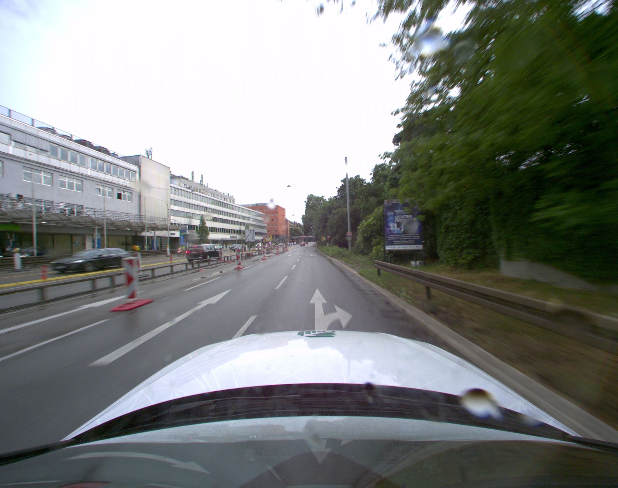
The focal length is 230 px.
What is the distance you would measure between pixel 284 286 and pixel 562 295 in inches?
275

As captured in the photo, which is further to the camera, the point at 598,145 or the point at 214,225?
the point at 214,225

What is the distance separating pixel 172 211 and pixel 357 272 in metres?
64.5

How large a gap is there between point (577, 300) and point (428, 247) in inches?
435

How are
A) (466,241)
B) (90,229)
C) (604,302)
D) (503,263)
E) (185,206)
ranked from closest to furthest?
(604,302) < (503,263) < (466,241) < (90,229) < (185,206)

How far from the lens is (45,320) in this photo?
503 centimetres

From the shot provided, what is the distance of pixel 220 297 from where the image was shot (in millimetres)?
6582

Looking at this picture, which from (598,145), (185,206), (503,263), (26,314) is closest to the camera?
(598,145)

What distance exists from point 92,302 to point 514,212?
12.1 m

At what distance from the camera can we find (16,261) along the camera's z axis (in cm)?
1807

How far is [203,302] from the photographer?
6.14m

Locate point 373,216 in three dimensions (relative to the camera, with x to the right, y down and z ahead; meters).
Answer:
(5.48, -2.38, 20.90)

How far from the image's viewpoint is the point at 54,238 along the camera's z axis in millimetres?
36333

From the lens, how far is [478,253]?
9.20 meters

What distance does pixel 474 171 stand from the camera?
17.7 feet

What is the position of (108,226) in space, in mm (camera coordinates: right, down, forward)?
(-28292, -2151, 32008)

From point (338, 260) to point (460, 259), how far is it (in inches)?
409

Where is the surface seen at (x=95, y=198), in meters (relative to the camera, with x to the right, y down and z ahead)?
(-34.96, -7.07, 37.18)

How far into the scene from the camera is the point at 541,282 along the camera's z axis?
5581 mm

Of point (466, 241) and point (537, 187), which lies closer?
point (537, 187)

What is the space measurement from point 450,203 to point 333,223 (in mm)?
21000

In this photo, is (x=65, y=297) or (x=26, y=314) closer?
(x=26, y=314)

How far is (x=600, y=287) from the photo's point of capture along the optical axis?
185 inches
